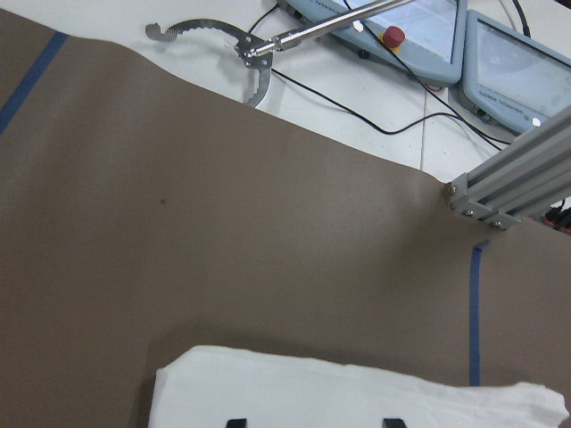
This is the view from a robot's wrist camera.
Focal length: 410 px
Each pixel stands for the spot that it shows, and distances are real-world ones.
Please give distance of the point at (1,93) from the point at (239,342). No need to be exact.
24 cm
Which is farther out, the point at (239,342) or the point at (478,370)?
the point at (478,370)
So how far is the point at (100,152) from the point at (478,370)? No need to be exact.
33 cm
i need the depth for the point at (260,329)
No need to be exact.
28 cm
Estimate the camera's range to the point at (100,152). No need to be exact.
29 cm
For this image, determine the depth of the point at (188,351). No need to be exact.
25 cm
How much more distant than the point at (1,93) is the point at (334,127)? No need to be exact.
18 cm
